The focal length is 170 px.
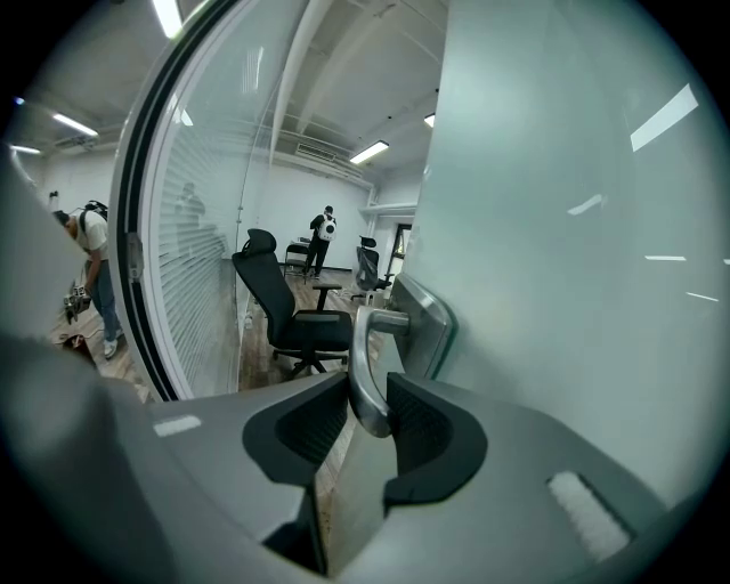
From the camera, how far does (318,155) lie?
330.1 cm

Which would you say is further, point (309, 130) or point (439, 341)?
point (309, 130)

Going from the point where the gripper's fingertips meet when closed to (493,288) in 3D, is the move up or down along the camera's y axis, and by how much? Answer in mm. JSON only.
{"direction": "up", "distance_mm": 52}

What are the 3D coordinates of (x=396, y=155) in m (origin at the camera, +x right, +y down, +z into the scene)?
(0.652, -2.985, 3.330)

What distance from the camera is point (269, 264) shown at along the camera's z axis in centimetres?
115.5

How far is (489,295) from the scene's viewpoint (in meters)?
0.11

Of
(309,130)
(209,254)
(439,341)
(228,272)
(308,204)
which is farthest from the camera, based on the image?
(308,204)

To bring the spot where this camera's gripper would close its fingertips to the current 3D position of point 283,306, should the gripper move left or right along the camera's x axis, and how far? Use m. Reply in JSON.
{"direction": "left", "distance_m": 0.574}

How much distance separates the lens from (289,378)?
43.39 inches

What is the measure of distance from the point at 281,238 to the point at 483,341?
4.48 m

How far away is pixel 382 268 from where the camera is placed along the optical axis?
4604 millimetres

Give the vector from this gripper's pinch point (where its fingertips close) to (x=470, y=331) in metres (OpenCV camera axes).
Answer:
(0.084, -0.020, 0.009)

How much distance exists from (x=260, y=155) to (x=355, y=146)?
9.026 ft

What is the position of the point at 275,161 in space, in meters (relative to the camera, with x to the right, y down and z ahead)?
(-2.107, -2.881, 3.150)

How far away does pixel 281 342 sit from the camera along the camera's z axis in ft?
3.28

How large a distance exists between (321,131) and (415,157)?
213.5 cm

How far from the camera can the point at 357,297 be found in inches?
123.13

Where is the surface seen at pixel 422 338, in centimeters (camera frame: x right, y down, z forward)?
(4.5, 4.2, 13.4)

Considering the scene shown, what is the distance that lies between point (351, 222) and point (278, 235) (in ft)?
6.40

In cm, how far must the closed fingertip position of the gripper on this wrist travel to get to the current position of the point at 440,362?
7.0

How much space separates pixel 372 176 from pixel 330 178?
44.82 inches

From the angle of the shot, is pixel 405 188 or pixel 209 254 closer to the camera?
pixel 209 254

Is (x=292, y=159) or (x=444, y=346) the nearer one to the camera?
(x=444, y=346)

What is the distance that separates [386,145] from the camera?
233.1cm

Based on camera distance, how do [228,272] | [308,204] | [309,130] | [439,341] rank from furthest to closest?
[308,204] → [309,130] → [228,272] → [439,341]

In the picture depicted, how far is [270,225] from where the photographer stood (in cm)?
360.7

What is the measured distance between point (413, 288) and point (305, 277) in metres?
3.36
